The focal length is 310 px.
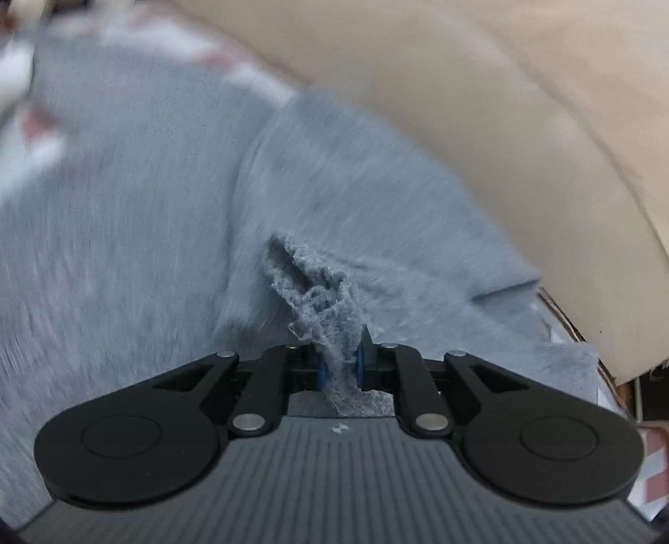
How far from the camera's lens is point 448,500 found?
0.138 feet

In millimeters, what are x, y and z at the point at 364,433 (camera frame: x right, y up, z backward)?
(5, -33, -61)

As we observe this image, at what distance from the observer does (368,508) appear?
42 mm

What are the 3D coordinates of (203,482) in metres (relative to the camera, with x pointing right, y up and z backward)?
(-0.026, -0.038, -0.045)

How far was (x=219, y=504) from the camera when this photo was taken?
0.041 m

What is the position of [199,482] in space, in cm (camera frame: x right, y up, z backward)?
(-2.7, -3.9, -4.6)

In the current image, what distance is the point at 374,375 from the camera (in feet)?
0.330

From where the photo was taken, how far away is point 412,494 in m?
0.044

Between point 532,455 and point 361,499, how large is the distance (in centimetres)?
3.7

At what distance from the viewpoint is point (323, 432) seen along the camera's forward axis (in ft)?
0.202

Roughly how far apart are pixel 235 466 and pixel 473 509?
45mm

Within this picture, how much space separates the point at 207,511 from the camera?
0.127 ft

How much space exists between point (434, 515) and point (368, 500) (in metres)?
0.012

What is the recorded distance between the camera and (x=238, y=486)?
46mm

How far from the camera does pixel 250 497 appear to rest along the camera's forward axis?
4.4cm

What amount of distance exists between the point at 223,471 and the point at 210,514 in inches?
0.42
